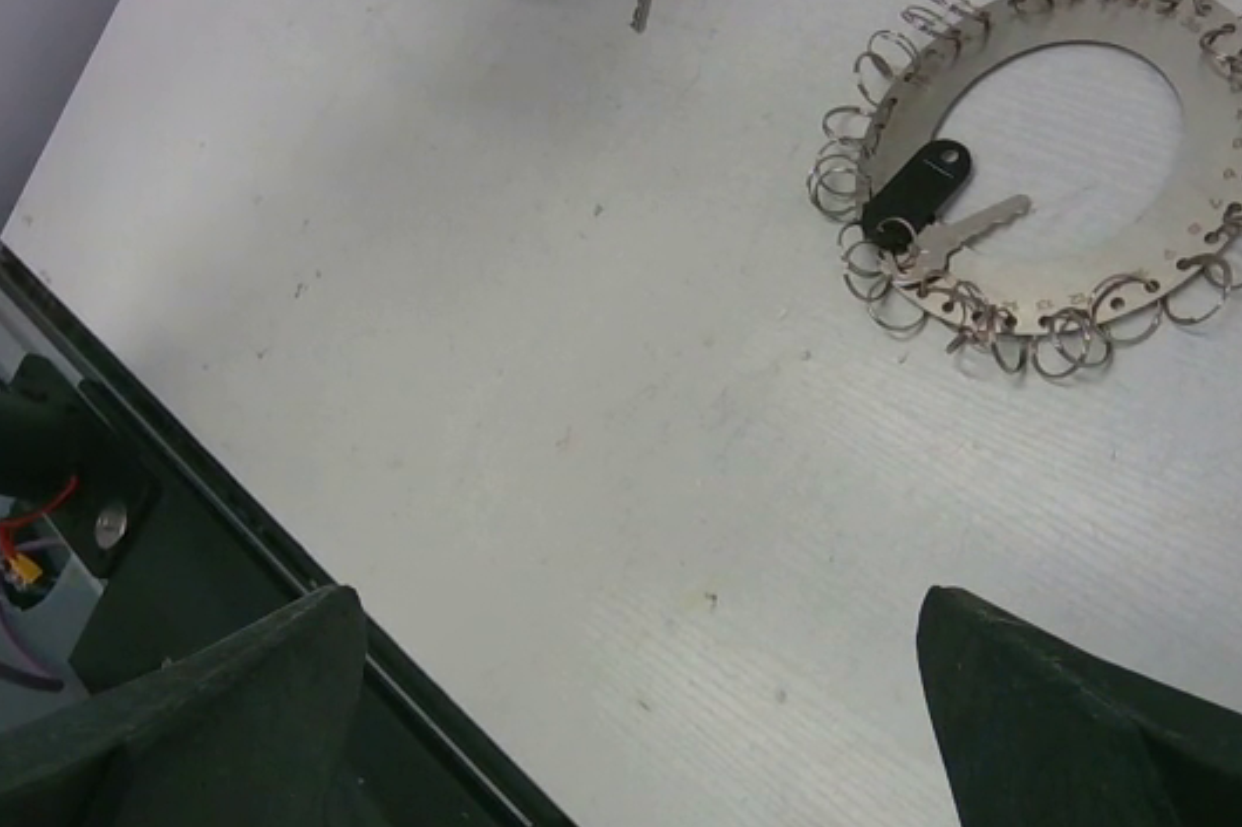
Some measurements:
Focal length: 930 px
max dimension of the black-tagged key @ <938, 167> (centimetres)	4.8
